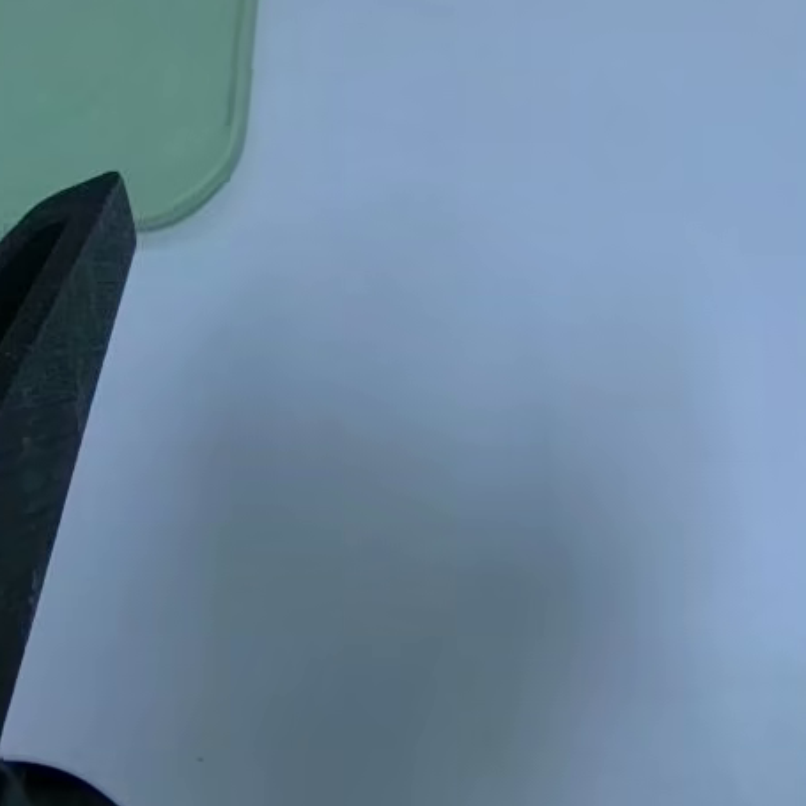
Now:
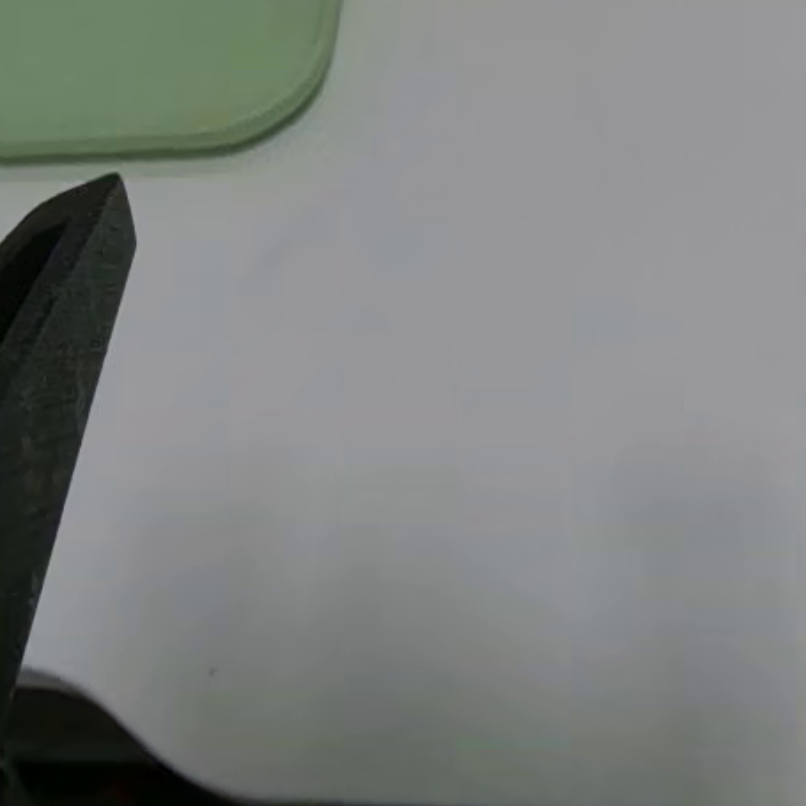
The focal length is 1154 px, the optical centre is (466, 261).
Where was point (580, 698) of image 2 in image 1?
[502, 768]
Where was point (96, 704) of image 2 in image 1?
[91, 787]
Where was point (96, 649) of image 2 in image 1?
[72, 736]
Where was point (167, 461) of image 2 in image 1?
[128, 556]
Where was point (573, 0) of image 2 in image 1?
[478, 45]
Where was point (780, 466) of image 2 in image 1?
[671, 549]
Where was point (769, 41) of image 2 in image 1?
[668, 94]
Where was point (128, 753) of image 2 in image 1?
out of view
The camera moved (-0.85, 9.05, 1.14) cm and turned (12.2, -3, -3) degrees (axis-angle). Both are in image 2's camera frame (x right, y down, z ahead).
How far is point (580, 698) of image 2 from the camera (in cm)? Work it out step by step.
In image 1: (502, 768)
Lens distortion: small
With the camera's turn undone = (502, 768) rotated by (-12.2, 3, 3) degrees = (534, 1102)
Disparity in y = 1102 − 698 = 404 px
Pixels from centre = 1102 − 261 = 841 px
Depth = (focal length × move down − pixels from centre × move ahead) / disparity = (1154 × 9.05 − 841 × 1.14) / 404 = (10443.7 − 958.74) / 404 = 9484.96 / 404 = 23.5 cm
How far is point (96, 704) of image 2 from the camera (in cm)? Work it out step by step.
In image 1: (91, 787)
Lens distortion: small
With the camera's turn undone = (91, 787) rotated by (-12.2, 3, 3) degrees = (76, 1085)
Disparity in y = 1085 − 704 = 381 px
Pixels from centre = 1085 − 261 = 824 px
Depth = (focal length × move down − pixels from centre × move ahead) / disparity = (1154 × 9.05 − 824 × 1.14) / 381 = (10443.7 − 939.36) / 381 = 9504.34 / 381 = 24.9 cm
